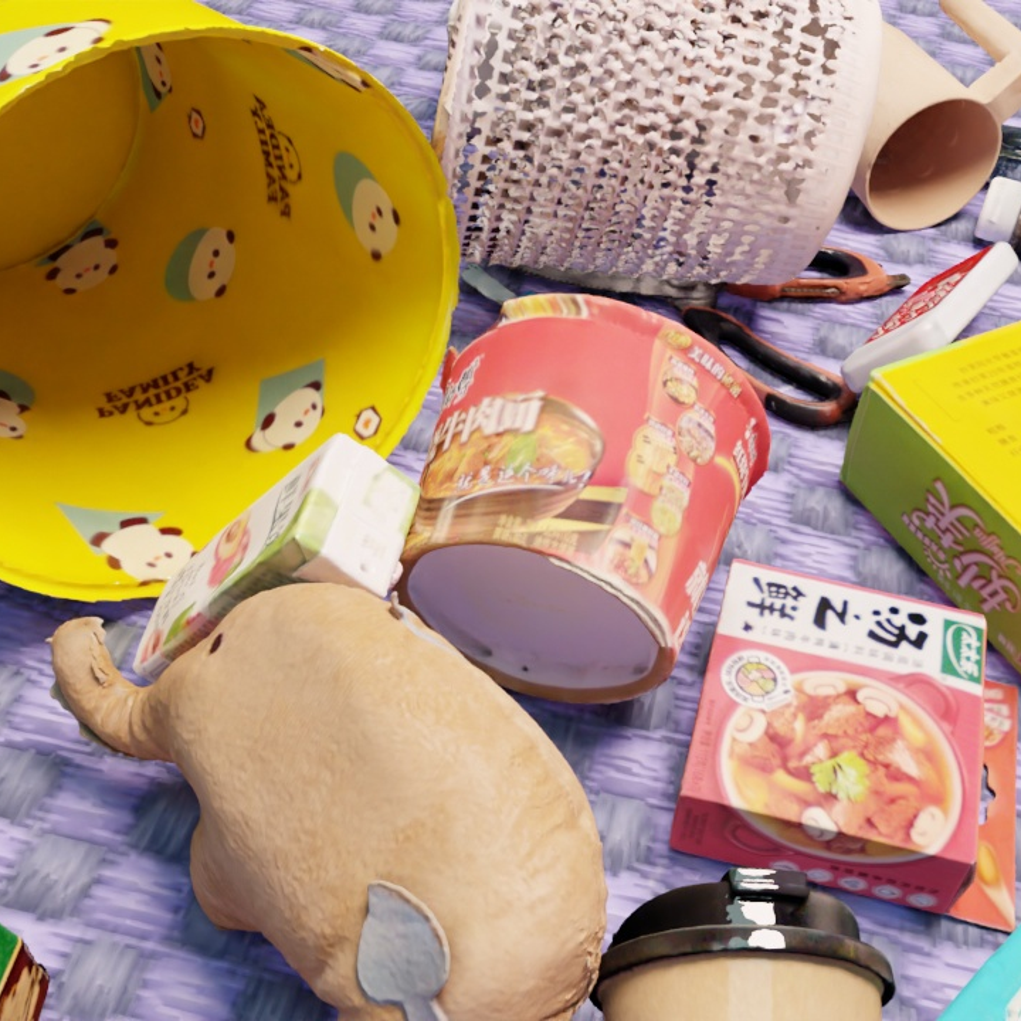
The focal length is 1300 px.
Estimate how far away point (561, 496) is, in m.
0.450
